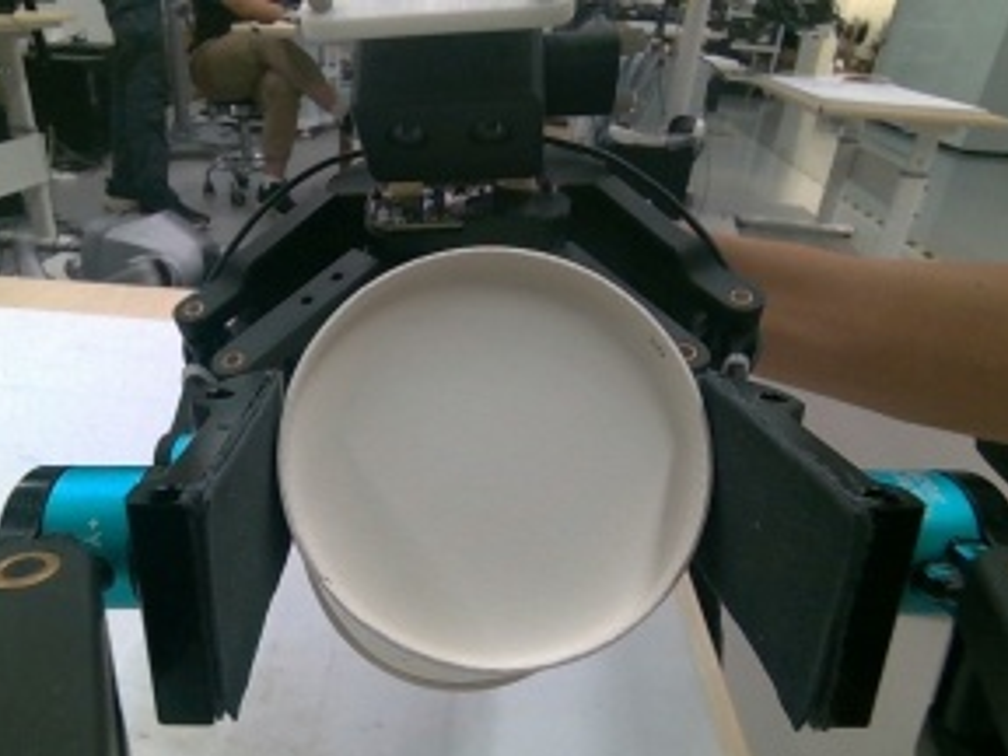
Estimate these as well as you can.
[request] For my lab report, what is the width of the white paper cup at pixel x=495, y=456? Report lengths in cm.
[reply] Maybe 5.1 cm.
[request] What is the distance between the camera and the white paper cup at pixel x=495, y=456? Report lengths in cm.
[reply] Roughly 9.1 cm from the viewpoint.
